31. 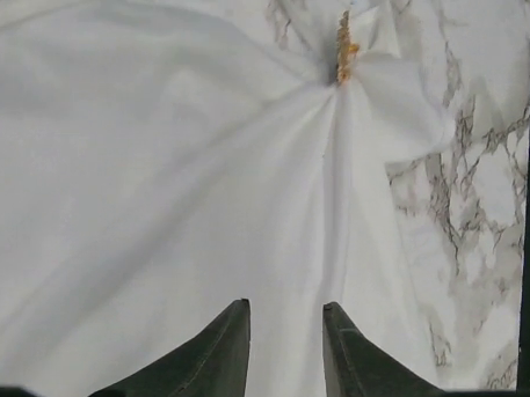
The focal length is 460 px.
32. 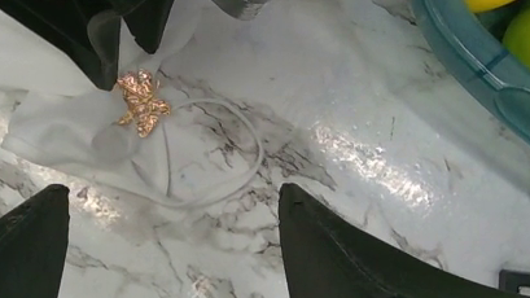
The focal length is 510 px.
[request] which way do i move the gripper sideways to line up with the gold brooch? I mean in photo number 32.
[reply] Left
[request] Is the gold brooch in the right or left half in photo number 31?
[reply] Right
